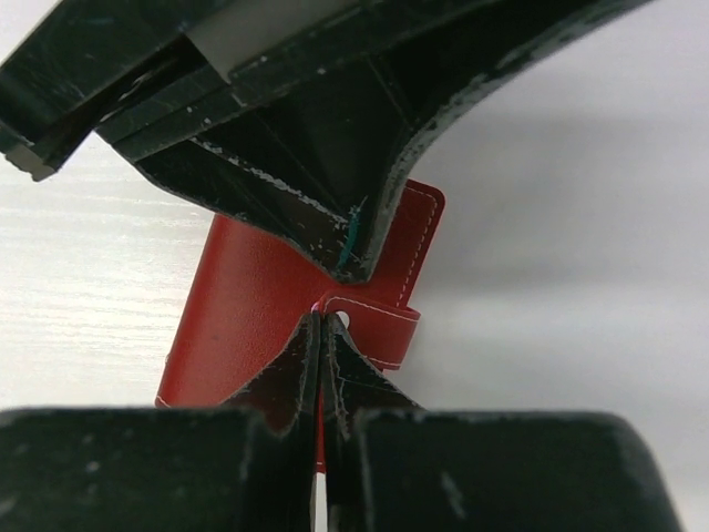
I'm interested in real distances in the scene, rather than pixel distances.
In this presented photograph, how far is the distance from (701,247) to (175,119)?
19.7 centimetres

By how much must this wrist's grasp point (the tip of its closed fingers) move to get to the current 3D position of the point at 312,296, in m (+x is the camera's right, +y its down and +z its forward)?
(-0.003, -0.007, 0.011)

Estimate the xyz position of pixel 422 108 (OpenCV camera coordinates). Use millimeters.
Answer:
(10, -24, 73)

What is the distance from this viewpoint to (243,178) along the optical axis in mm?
119

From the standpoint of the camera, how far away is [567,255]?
0.616ft

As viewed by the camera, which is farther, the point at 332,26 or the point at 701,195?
the point at 701,195

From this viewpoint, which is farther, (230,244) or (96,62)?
(230,244)

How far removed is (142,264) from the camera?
0.588 ft

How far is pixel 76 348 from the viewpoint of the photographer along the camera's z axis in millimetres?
181

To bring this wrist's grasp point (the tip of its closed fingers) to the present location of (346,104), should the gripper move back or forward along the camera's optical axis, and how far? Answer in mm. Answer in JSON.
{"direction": "back", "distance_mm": 62}

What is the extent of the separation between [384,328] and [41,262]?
0.440 feet

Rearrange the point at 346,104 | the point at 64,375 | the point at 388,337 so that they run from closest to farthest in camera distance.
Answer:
the point at 346,104 < the point at 388,337 < the point at 64,375

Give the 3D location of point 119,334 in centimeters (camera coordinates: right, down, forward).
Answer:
(-9.2, 2.7, 18.1)

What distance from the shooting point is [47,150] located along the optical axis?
0.076m

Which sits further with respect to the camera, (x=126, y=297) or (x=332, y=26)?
(x=126, y=297)

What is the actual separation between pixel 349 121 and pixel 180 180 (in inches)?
1.69

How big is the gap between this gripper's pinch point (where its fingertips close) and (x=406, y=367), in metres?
0.054

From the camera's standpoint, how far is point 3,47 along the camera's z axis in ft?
0.559

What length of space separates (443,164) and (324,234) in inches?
2.83

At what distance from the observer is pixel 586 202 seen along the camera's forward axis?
0.186 metres

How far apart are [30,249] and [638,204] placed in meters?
0.234

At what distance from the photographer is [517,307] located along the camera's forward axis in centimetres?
18.8

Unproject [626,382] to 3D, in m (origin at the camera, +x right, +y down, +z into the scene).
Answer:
(0.106, 0.046, 0.193)

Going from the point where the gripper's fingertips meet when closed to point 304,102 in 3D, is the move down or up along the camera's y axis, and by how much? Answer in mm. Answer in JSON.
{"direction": "up", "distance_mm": 49}

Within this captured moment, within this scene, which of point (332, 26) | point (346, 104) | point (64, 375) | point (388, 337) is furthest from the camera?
point (64, 375)

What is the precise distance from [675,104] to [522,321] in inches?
3.88

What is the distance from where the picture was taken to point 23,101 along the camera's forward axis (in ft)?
0.233
